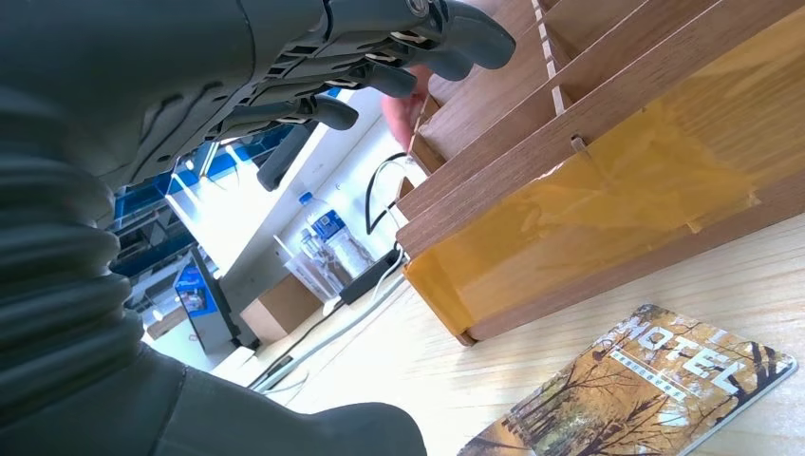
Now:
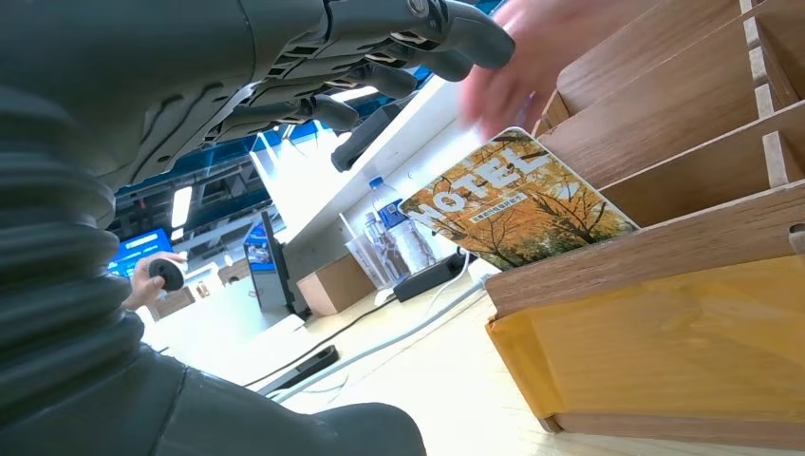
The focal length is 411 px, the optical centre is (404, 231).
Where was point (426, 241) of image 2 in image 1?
[364, 246]
